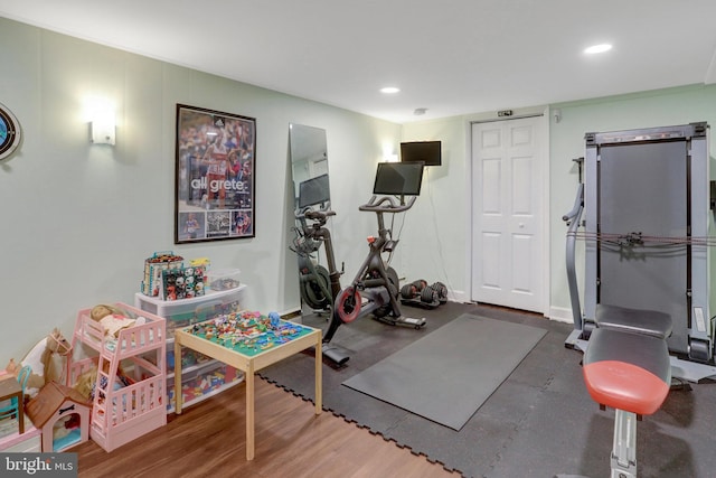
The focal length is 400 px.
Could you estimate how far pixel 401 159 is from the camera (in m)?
5.50

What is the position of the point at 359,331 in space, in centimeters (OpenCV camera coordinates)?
(2, 94, 400)

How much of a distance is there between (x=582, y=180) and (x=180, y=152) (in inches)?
154

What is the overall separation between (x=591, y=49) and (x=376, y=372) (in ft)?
9.26

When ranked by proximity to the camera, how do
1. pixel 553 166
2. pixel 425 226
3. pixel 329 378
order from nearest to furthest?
1. pixel 329 378
2. pixel 553 166
3. pixel 425 226

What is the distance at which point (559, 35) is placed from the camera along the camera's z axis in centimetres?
254

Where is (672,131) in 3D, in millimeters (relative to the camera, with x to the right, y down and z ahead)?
(2550, -870, 3201)

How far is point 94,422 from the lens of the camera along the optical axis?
7.26ft

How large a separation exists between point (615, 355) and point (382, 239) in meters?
2.31

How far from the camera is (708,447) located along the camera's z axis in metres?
2.14

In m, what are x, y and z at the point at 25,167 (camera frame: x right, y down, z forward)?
(-2.03, -0.44, 2.41)

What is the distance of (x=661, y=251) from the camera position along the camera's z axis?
10.8 ft

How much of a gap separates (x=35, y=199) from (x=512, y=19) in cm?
310

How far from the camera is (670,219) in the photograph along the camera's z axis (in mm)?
3234

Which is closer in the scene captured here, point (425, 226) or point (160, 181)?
point (160, 181)

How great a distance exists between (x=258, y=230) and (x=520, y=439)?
274 cm

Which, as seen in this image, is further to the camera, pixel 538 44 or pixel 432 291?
pixel 432 291

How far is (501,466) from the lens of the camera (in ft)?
6.56

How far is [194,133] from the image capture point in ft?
10.6

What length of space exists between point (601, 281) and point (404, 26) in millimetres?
2739

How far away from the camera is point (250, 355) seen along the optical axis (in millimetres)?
2088

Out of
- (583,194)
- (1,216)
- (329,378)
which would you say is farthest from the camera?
(583,194)

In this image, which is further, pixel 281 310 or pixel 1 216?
pixel 281 310
